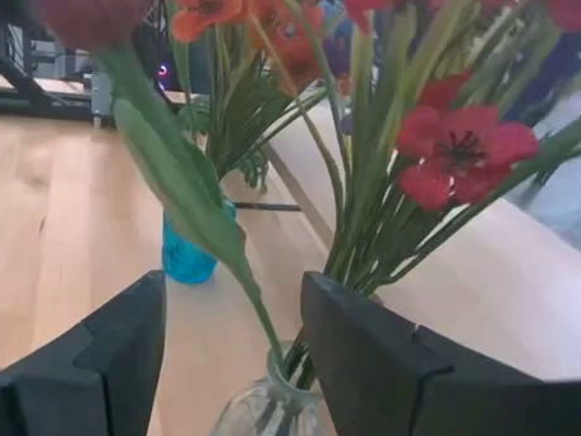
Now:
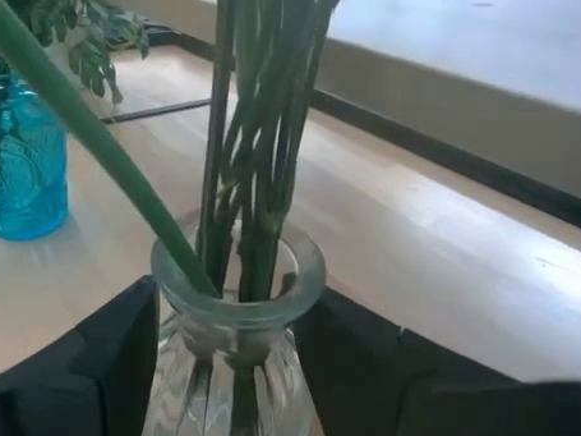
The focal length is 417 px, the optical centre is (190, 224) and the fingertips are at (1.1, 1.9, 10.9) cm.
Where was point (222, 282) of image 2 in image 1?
[292, 372]
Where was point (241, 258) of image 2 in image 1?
[304, 367]
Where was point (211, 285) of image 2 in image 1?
[286, 372]
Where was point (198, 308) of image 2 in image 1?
[277, 382]
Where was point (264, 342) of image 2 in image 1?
[301, 405]
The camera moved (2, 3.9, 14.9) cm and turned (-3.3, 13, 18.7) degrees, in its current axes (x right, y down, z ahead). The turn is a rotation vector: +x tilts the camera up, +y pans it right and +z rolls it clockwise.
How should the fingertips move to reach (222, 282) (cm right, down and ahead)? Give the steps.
Same point in image 1: (292, 372)
Lens distortion: small, but the parallax is too slight for a reliable depth
Depth ≈ 10.1 cm
Right of the camera = (x - centre x) × depth / focal length = (222 - 190) × 10.1 / 417 = 0.8 cm
Down from the camera = (y - centre y) × depth / focal length = (282 - 224) × 10.1 / 417 = 1.4 cm
From the fingertips = (right, down, depth) - fingertips = (0.8, 1.4, 10.1) - (1.1, 1.9, 10.9) = (-0.3, -0.5, -0.8) cm
Between the fingers? yes
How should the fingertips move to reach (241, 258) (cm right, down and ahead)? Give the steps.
Same point in image 1: (304, 367)
Lens distortion: too large to triangulate
Depth ≈ 9.9 cm
Right of the camera = (x - centre x) × depth / focal length = (241 - 190) × 9.9 / 417 = 1.2 cm
Down from the camera = (y - centre y) × depth / focal length = (258 - 224) × 9.9 / 417 = 0.8 cm
From the fingertips = (right, down, depth) - fingertips = (1.2, 0.8, 9.9) - (1.1, 1.9, 10.9) = (0.1, -1.1, -1.0) cm
Between the fingers? maybe
